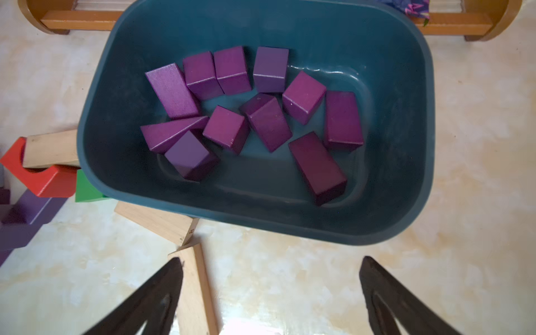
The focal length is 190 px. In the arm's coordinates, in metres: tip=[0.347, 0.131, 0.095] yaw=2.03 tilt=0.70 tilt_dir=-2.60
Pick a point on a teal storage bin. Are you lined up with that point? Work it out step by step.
Teal storage bin: at (261, 225)
Going straight down, the gripper lands at: (275, 241)
Error right in the image: about -0.007 m
Error up in the image: about 0.018 m
Image right, in the arm's axes = (cos(yaw), sin(yaw)) = (cos(2.03), sin(2.03)) = (-0.443, 0.896)
Image up, in the arm's axes = (-sin(yaw), cos(yaw)) = (-0.896, -0.443)
Move = error right * image right + error up * image up = -0.007 * (-0.443, 0.896) + 0.018 * (-0.896, -0.443) = (-0.013, -0.014) m
New position = tip + move = (0.347, 0.131) + (-0.013, -0.014) = (0.334, 0.117) m
Length of the move = sqrt((-0.013)^2 + (-0.014)^2) = 0.019 m
Lined up (within 0.02 m)? 0.019 < 0.02, so yes
